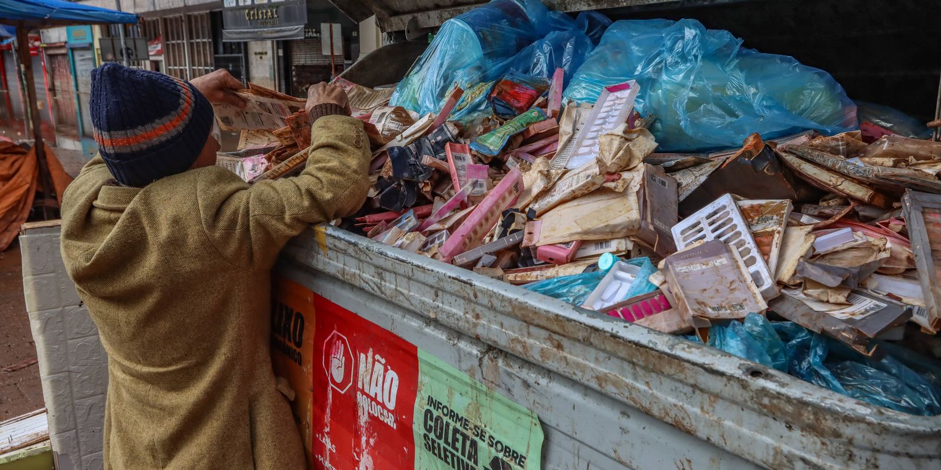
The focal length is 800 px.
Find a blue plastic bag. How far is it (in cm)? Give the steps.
Pixel: (711, 84)
Edges: (587, 59), (856, 116)
Apparent span = sqrt((856 - 587)^2 + (116 - 59)^2) = 275 px
Actual span: about 71.2 cm
Depth = focal length * actual span / apparent span = 800 * 71.2 / 275 = 207.1 cm
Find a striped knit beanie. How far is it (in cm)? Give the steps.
Pixel: (147, 123)
Edges: (92, 81), (195, 160)
Apparent span = sqrt((195 - 92)^2 + (160 - 81)^2) = 130 px
Actual span: about 26.3 cm
Depth = focal length * actual span / apparent span = 800 * 26.3 / 130 = 161.8 cm
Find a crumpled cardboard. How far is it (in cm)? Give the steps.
Pixel: (593, 216)
Edges: (539, 232), (638, 204)
Apparent span = sqrt((638 - 539)^2 + (232 - 204)^2) = 103 px
Actual span: about 21.1 cm
Depth = focal length * actual span / apparent span = 800 * 21.1 / 103 = 163.9 cm
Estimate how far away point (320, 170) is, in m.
1.683
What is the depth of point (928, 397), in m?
1.144
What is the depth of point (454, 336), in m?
1.381
